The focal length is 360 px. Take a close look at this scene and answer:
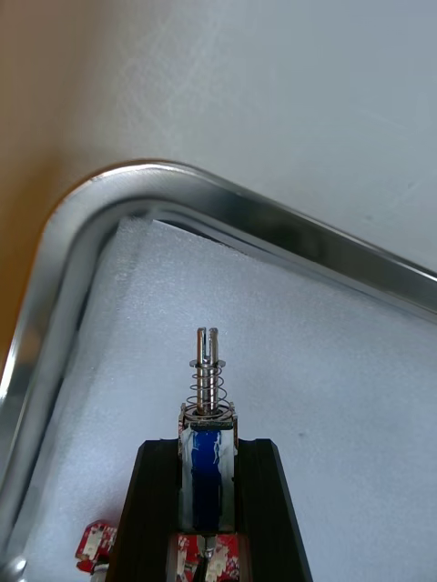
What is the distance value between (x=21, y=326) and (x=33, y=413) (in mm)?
45

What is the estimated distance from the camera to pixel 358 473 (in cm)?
17.0

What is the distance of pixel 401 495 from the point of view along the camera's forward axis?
0.174 metres

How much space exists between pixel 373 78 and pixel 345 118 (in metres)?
0.016

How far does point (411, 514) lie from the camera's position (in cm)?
17.7

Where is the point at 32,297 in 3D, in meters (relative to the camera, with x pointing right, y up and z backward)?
(-0.057, -0.005, -0.115)

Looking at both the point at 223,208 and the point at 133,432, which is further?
the point at 133,432

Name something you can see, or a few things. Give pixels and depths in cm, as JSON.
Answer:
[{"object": "metal tray", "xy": [136, 186], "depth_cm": 10.4}]

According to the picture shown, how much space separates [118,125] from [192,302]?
71 millimetres

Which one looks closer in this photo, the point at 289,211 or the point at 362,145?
the point at 289,211

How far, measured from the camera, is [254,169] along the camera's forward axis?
5.22 inches

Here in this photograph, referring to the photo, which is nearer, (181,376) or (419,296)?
(419,296)

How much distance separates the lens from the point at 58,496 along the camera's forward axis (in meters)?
0.173

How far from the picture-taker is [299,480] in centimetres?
17.1

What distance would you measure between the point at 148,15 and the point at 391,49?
83 millimetres

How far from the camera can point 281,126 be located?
0.421 feet

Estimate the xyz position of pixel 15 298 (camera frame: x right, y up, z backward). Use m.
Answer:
(-0.080, -0.007, -0.146)

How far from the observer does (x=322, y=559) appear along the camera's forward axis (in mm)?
186
